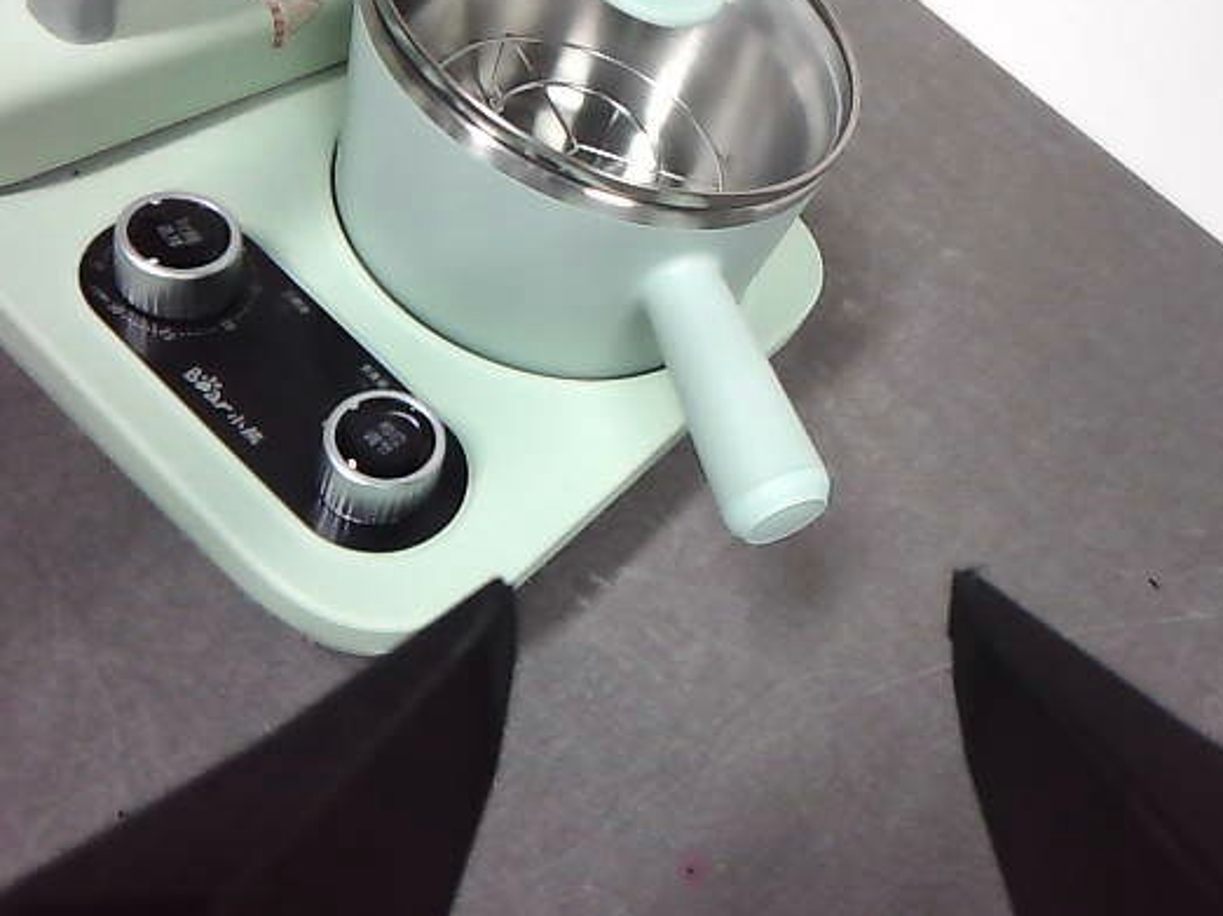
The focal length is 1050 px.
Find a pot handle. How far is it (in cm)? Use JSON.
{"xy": [762, 465], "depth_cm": 28.4}
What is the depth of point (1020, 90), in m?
0.703
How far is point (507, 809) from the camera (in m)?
0.324
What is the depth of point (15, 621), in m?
0.301
